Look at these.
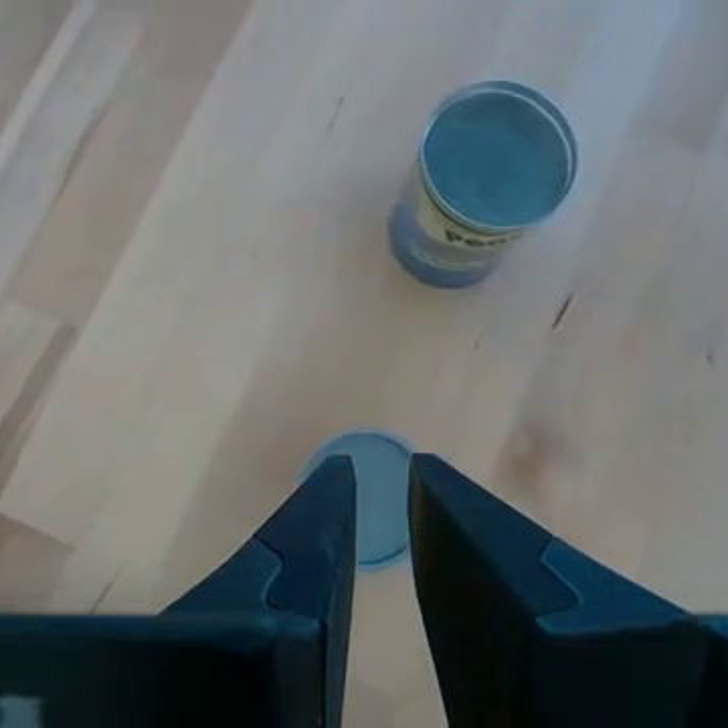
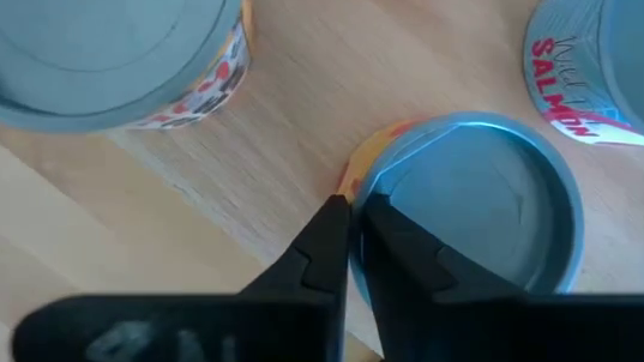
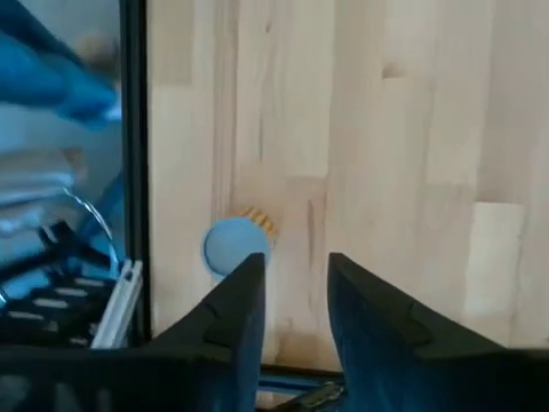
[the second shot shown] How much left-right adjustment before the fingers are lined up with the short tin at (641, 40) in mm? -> 83 millimeters right.
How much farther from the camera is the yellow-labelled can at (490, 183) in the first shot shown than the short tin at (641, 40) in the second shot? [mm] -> 167 millimeters.
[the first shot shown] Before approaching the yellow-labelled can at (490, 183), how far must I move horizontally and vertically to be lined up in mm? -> 64 millimeters right / 36 millimeters up.
